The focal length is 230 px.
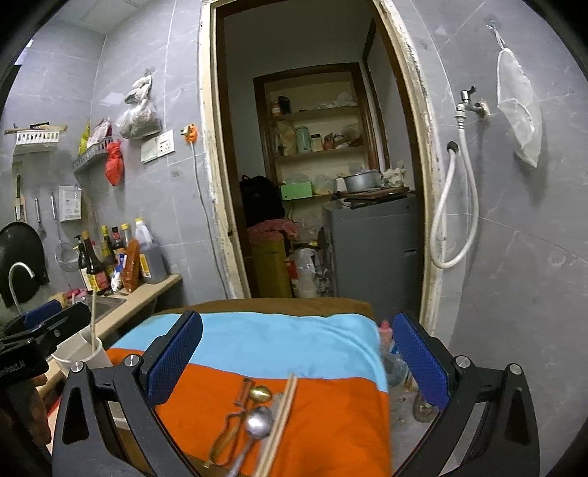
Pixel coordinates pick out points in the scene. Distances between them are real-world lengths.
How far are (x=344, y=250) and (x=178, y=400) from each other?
3.101 ft

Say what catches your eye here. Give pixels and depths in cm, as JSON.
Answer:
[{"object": "silver spoon", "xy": [259, 428], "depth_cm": 19.8}, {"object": "hose", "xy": [452, 227], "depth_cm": 62.0}]

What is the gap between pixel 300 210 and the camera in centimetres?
197.0

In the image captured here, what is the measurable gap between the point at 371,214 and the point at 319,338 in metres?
0.795

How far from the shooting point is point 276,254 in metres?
1.661

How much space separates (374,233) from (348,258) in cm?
17.7

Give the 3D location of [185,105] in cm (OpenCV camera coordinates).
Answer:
(-39.7, -51.5, 62.6)

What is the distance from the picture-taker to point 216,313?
0.458 metres

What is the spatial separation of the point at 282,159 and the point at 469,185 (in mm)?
1623

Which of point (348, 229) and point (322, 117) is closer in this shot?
point (348, 229)

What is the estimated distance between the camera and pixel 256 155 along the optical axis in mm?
1862

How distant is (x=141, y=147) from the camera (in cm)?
68.5

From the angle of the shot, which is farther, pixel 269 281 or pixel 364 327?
pixel 269 281

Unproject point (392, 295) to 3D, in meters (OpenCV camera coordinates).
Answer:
(0.524, 0.259, 1.126)

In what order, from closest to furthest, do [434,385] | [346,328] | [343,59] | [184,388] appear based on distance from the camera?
[434,385]
[184,388]
[346,328]
[343,59]

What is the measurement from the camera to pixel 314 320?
0.400 metres

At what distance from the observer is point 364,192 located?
1.230 metres

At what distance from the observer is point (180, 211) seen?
2.430 feet
